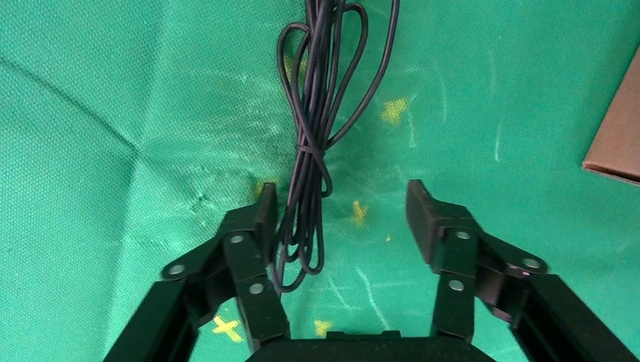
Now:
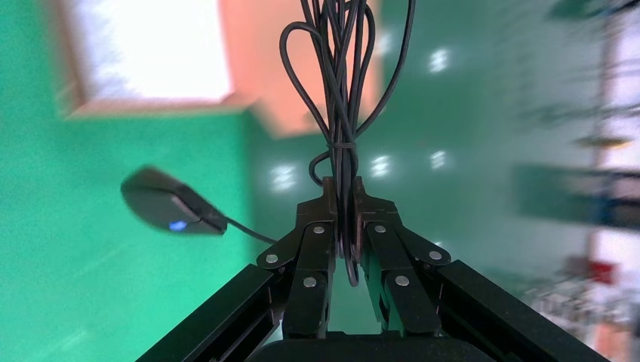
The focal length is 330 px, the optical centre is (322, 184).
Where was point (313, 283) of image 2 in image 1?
on the gripper
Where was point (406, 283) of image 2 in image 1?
on the gripper
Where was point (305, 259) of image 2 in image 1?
on the gripper
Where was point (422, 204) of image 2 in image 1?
out of view
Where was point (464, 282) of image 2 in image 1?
on the gripper
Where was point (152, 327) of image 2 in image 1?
out of view
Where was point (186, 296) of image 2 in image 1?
out of view
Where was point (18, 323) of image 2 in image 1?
out of view
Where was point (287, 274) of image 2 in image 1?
on the gripper
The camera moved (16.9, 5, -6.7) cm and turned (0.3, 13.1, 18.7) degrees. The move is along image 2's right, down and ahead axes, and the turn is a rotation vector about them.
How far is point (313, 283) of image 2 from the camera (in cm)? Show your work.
Same point in image 1: it moves with the camera, so can't triangulate
Depth: about 8.9 cm
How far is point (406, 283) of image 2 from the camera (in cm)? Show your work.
Same point in image 1: it moves with the camera, so can't triangulate
Depth: about 8.8 cm
